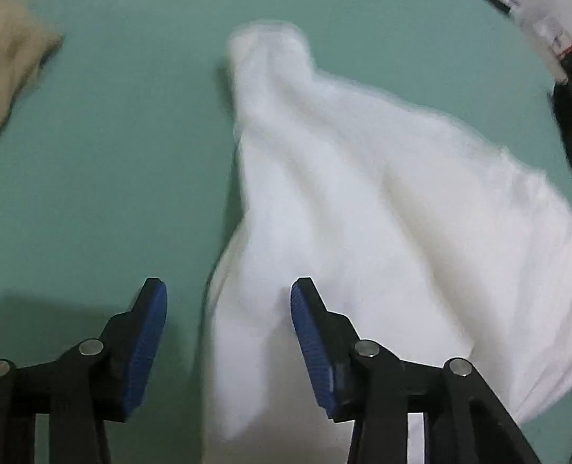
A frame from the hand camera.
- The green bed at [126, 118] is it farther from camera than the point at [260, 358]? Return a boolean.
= True
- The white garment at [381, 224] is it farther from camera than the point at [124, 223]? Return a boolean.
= True
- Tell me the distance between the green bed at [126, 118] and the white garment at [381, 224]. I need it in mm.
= 147
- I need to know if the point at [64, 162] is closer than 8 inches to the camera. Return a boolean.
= True
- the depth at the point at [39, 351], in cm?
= 10.0
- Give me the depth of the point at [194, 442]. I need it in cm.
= 11.6
